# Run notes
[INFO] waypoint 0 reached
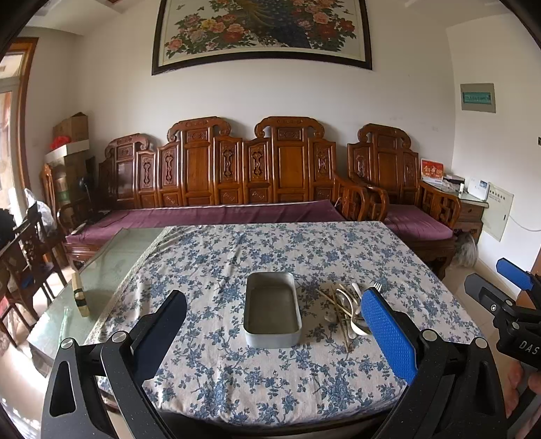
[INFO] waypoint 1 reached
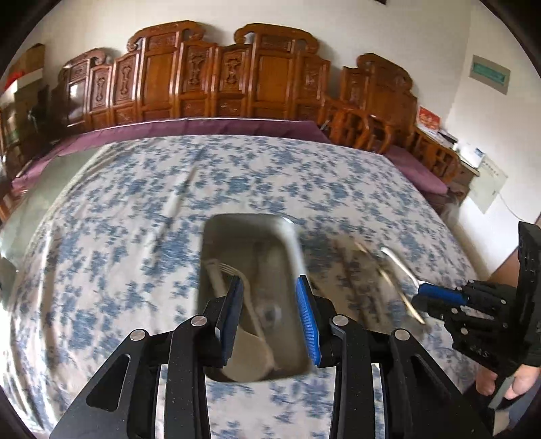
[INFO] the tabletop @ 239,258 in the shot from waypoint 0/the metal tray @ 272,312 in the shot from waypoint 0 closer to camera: The metal tray.
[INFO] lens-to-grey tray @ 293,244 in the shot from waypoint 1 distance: 276 mm.
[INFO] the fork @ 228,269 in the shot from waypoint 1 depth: 263 mm.
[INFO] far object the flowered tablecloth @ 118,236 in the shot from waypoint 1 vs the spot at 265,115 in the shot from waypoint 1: The spot at 265,115 in the shot from waypoint 1.
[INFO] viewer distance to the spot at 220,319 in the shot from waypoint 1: 82 mm.
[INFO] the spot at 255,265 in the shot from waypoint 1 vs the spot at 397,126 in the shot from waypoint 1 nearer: The spot at 255,265 in the shot from waypoint 1.
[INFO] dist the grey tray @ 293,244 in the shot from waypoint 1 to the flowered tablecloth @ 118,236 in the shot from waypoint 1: 289 mm.
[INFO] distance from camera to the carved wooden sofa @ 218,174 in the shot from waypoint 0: 1575 mm.
